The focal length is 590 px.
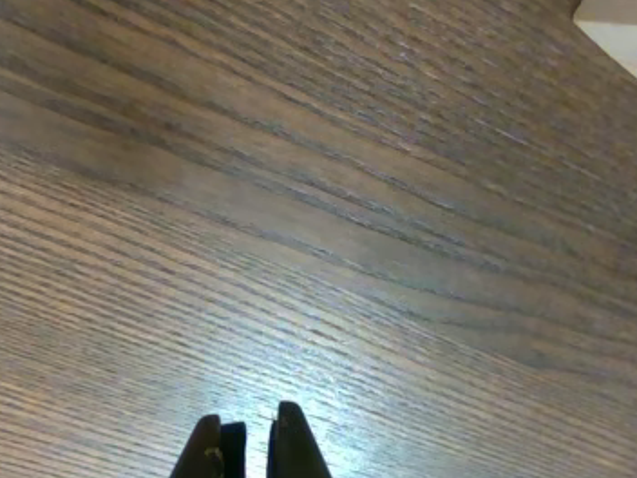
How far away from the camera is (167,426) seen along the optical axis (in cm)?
13.8

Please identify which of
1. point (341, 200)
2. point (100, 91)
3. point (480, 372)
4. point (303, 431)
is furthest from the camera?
point (480, 372)

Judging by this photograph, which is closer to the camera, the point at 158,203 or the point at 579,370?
the point at 158,203

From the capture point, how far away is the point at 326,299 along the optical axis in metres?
0.14

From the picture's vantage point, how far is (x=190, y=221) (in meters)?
0.12

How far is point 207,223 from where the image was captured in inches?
4.76

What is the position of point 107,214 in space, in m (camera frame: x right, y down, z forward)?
(-0.043, -0.005, 0.114)

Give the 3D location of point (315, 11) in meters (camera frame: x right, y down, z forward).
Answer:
(-0.001, -0.042, 0.111)

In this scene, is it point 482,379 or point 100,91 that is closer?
point 100,91

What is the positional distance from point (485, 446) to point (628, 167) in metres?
0.08

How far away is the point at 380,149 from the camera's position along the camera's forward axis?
0.12m

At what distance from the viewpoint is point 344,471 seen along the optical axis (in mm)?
159

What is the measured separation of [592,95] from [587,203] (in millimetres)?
25

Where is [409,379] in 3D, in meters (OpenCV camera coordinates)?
(0.022, 0.035, 0.152)

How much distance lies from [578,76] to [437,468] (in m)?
0.11

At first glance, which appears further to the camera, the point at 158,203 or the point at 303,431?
the point at 158,203

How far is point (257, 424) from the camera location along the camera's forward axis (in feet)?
0.48

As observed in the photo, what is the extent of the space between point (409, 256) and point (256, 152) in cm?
4.4

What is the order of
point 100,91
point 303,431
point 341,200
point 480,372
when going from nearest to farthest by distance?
point 303,431, point 100,91, point 341,200, point 480,372

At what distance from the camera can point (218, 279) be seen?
0.13m

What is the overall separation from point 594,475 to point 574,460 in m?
0.01

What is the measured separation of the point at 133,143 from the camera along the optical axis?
0.362 feet
